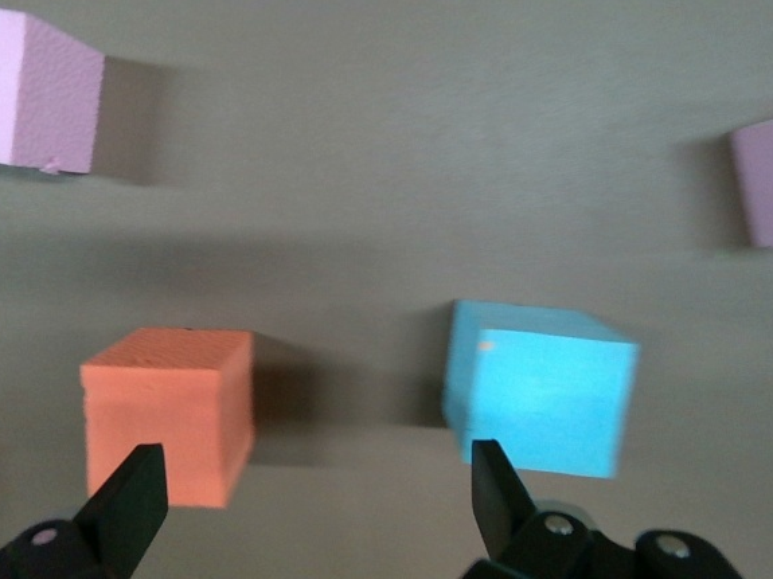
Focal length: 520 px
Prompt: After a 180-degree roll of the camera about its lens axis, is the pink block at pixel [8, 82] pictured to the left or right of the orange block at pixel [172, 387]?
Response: right

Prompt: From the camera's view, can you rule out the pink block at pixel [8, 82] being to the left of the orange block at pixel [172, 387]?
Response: no

